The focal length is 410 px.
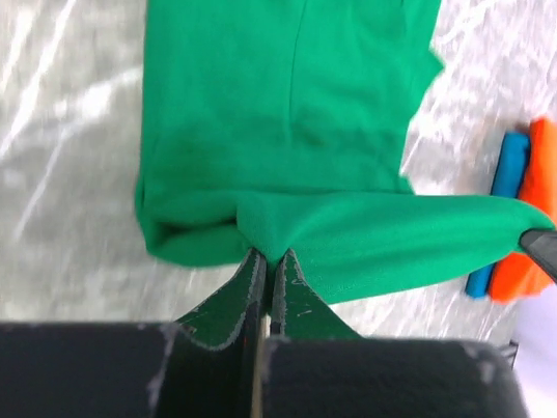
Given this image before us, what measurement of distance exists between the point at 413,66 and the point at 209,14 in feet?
0.616

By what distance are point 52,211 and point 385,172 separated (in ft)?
0.851

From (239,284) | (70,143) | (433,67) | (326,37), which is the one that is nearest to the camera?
(239,284)

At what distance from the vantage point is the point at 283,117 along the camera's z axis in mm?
283

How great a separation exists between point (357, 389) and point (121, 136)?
0.720ft

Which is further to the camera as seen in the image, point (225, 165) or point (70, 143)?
point (225, 165)

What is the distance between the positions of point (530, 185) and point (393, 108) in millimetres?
263

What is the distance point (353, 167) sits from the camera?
1.098 ft

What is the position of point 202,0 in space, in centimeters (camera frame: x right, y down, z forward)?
(-4.2, -11.7, 22.8)

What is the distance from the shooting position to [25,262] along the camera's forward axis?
21.0cm

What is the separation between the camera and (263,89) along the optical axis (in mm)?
267

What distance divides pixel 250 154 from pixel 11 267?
0.485 feet

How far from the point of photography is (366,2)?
296 mm

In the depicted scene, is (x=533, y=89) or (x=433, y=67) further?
(x=533, y=89)

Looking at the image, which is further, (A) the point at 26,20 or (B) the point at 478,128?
(B) the point at 478,128

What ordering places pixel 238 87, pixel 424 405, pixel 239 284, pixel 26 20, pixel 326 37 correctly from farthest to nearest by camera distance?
pixel 326 37
pixel 238 87
pixel 26 20
pixel 239 284
pixel 424 405

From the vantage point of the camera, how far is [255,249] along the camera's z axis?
14.3cm

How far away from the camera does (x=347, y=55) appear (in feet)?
0.982

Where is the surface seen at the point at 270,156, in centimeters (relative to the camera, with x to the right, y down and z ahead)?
(-0.6, -3.7, 28.2)

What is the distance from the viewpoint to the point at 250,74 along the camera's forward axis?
258 mm

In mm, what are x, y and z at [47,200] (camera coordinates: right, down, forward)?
(-117, -4, 208)

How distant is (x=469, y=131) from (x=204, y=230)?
1.128 feet

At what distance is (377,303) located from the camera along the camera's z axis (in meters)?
0.411
